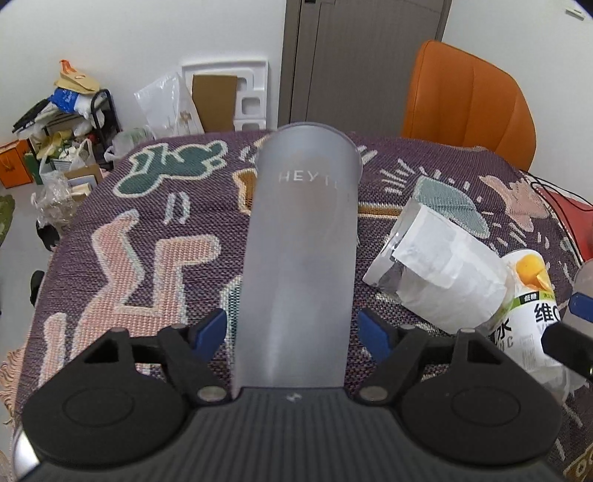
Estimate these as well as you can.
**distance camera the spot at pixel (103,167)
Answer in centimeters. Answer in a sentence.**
The camera is 117.1cm from the spot at pixel (103,167).

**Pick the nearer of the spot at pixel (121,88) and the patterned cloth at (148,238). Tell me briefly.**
The patterned cloth at (148,238), I think.

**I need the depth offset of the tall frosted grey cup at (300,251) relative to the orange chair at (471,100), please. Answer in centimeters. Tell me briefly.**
-39.3cm, approximately.

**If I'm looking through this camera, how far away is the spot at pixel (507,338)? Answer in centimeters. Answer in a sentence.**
I'd estimate 14.4cm.

